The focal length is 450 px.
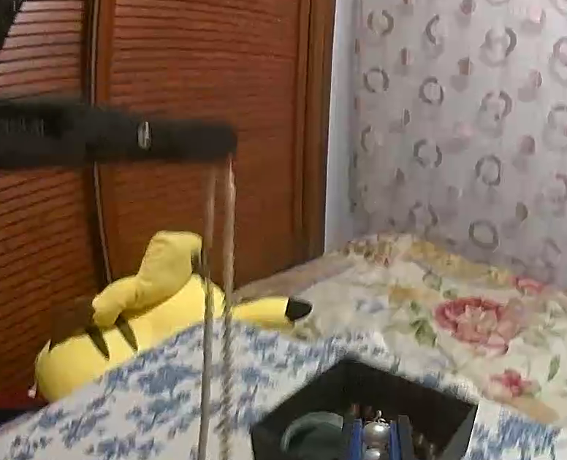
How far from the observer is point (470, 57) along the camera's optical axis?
1913 mm

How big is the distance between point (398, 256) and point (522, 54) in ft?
3.911

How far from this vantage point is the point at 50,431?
1.225 feet

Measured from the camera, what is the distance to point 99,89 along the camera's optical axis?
884 millimetres

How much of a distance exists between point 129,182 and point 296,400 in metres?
0.794

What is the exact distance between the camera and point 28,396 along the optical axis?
843 millimetres

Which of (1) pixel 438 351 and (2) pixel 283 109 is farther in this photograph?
(2) pixel 283 109

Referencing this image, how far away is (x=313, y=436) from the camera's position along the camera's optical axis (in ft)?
1.110

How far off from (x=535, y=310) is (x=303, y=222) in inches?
31.96

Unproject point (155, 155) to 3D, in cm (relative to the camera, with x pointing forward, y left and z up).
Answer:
(16.3, 4.8, 2.9)

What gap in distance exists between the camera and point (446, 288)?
130.7 centimetres

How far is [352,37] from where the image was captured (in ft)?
7.434

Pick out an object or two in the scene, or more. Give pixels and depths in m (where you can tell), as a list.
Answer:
- green bangle (309, 434)
- wooden wardrobe (203, 47): 1.079 m
- black jewelry box (451, 412): 0.317 m

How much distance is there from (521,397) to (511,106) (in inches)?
59.97

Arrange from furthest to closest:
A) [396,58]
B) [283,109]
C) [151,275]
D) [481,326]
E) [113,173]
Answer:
1. [396,58]
2. [283,109]
3. [481,326]
4. [113,173]
5. [151,275]

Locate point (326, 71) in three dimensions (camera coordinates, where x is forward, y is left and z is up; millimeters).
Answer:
(2126, -182, 785)

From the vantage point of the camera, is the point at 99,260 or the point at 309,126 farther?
the point at 309,126

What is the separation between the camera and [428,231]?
2229 mm
